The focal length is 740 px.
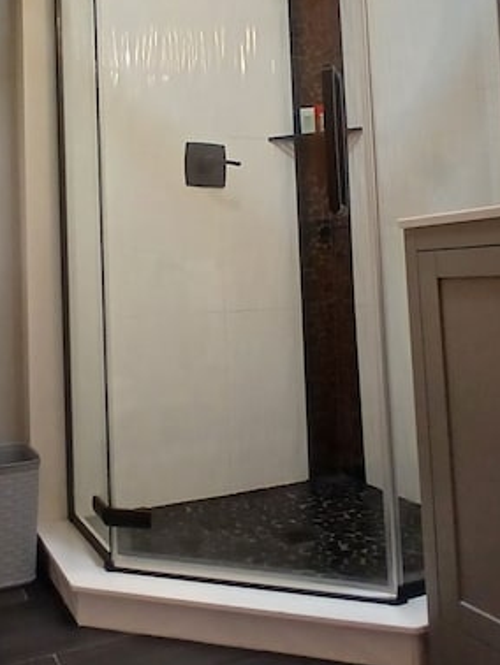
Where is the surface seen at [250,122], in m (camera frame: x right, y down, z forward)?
(0.00, -0.72, 2.43)

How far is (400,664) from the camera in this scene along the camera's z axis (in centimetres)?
162

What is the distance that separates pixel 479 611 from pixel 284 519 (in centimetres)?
83

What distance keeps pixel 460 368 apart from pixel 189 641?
2.83 feet

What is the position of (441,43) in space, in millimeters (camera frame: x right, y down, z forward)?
(557, -844, 2053)

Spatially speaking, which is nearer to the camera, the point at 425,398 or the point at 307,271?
the point at 425,398

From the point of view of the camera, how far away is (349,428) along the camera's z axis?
2.34 m

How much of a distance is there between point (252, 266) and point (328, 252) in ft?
0.94

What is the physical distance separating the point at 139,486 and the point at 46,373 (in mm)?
444

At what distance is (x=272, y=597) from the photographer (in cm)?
174

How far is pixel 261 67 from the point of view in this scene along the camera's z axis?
2.42 metres

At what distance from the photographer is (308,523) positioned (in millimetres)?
2179

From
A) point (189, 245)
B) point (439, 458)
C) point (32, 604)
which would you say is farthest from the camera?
point (189, 245)

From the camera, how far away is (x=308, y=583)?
5.85 feet

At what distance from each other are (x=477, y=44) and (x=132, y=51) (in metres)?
1.05

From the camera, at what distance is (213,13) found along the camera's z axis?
7.77 feet

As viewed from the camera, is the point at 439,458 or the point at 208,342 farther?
the point at 208,342

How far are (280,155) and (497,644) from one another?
159 cm

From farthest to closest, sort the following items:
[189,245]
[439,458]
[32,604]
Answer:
[189,245] > [32,604] > [439,458]

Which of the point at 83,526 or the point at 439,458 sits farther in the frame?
the point at 83,526

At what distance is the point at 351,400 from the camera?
230 cm

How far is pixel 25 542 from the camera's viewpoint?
2.14 metres

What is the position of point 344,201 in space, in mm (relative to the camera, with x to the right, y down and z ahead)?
(281, -399, 2181)
